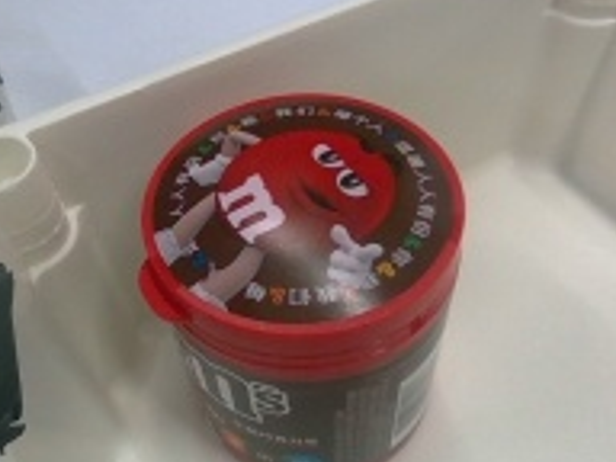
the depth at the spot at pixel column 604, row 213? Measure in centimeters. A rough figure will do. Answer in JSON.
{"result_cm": 23}

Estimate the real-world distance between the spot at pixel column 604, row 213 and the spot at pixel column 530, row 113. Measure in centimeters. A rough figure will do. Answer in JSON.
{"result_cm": 4}

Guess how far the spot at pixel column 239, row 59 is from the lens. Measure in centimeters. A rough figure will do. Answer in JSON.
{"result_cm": 16}

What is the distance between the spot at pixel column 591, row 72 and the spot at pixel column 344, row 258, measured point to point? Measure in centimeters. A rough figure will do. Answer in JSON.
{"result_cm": 13}

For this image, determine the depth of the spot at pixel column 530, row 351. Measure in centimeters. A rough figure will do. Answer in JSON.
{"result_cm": 20}

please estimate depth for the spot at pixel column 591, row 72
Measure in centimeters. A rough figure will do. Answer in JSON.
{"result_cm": 22}

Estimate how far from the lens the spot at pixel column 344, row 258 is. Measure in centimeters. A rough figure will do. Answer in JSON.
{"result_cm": 13}

